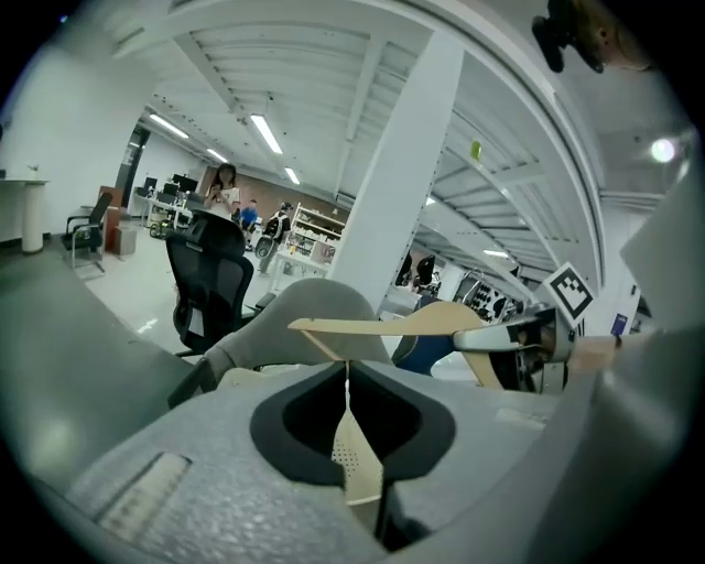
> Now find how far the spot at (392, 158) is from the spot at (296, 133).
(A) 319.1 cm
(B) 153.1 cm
A
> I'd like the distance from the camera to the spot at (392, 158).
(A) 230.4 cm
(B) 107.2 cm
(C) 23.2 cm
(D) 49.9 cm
D
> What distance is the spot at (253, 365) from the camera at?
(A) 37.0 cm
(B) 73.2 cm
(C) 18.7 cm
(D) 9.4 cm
A
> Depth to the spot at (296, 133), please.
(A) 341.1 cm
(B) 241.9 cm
B
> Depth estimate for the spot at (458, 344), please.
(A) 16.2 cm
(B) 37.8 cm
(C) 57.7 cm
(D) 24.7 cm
A
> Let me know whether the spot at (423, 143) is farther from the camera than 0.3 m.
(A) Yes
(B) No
A
